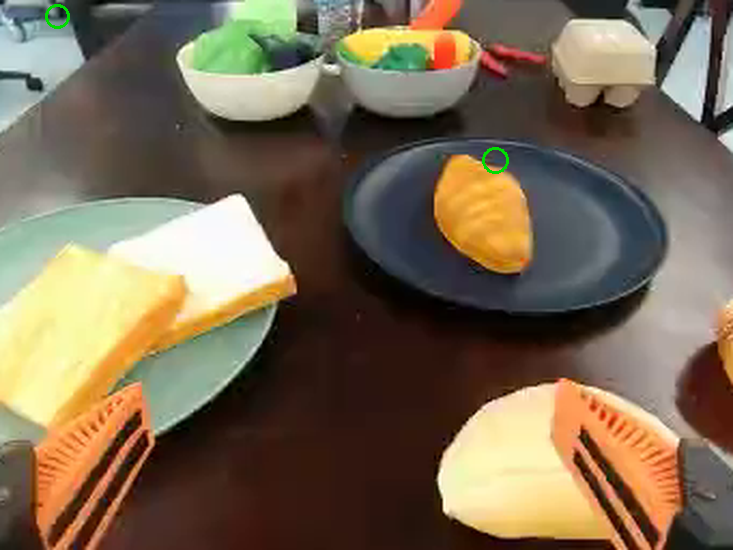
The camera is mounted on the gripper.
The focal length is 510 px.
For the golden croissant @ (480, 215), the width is 0.07 meters.
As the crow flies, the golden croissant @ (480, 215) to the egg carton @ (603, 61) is 0.35 meters.
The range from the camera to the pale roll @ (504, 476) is 0.21 meters.
